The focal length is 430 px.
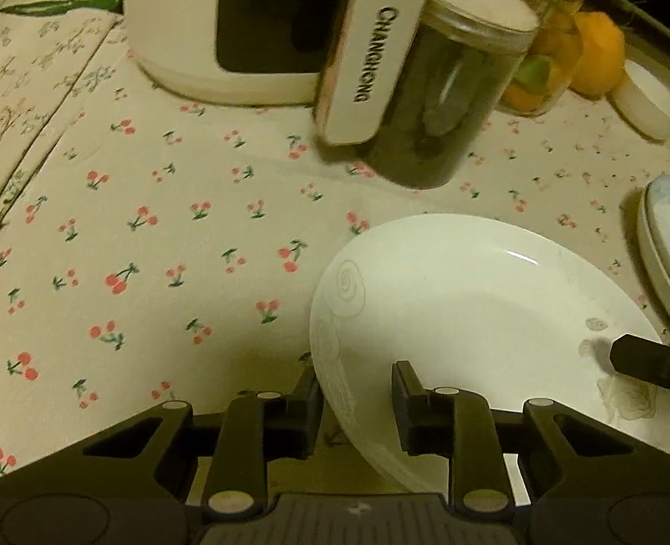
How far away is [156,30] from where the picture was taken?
208 mm

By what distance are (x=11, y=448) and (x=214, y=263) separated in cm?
13.4

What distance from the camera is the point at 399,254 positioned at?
0.652 ft

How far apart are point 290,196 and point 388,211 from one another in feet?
0.179

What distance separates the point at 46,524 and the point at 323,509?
0.044 meters

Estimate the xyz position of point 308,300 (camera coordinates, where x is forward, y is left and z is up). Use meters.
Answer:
(0.203, 0.013, -0.013)

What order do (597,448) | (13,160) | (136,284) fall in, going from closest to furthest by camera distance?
(597,448) < (136,284) < (13,160)

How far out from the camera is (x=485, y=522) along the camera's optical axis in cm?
5.4

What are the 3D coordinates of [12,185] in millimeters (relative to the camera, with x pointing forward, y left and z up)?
(230, 222, 59)

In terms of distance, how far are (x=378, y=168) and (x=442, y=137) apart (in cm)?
4.5

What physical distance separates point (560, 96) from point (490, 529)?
15.16 inches

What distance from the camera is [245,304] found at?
196 mm

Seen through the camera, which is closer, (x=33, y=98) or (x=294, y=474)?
(x=294, y=474)

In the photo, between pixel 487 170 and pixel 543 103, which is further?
pixel 543 103

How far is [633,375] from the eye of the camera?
0.512ft

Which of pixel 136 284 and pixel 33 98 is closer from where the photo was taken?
pixel 136 284

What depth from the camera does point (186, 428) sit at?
8.7 centimetres

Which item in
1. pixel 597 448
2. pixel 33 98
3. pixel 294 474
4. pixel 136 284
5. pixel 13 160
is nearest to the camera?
pixel 597 448

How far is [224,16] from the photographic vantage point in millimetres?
193

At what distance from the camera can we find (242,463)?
71 millimetres

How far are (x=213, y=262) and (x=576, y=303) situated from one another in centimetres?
18.4

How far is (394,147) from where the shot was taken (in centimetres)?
23.3

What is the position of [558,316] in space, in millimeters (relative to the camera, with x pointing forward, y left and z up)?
(196, -112, -22)
